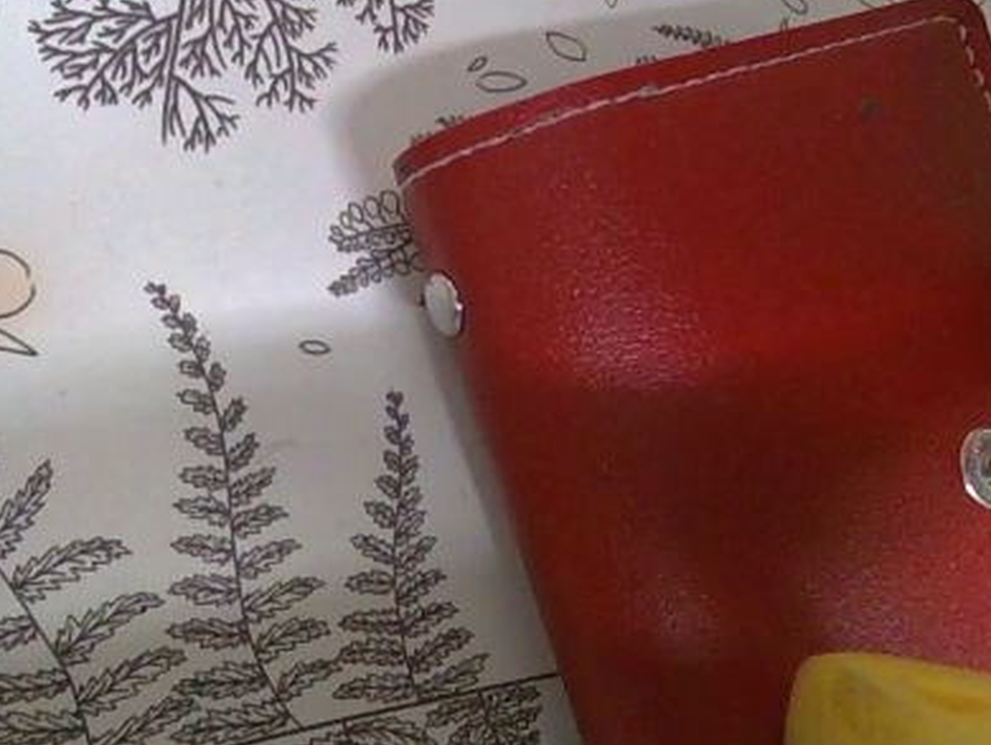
- Break down the path from the hand to the small red folding wallet into its three gripper-frame parts.
a: 43 mm left, 22 mm down and 18 mm forward b: 43 mm right, 22 mm up and 18 mm forward c: 43 mm right, 22 mm down and 18 mm forward d: 43 mm left, 22 mm up and 18 mm forward
- b
